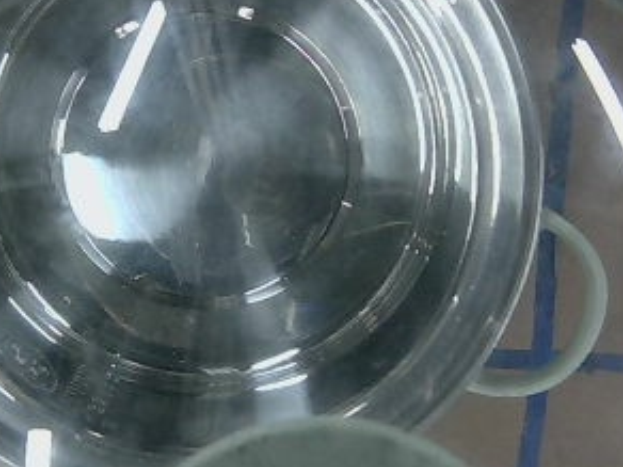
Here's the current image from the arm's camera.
**Question:** Tell which is farther away: the point at <244, 446> or the point at <483, 220>.
1) the point at <244, 446>
2) the point at <483, 220>
**Answer:** 2

**Question:** Can you tell how far the point at <97, 410> is from the camera?
1) 7 inches
2) 14 inches
3) 4 inches
**Answer:** 2

**Question:** I'd like the distance from the camera to the point at <161, 18>.
1) 12 inches
2) 6 inches
**Answer:** 1

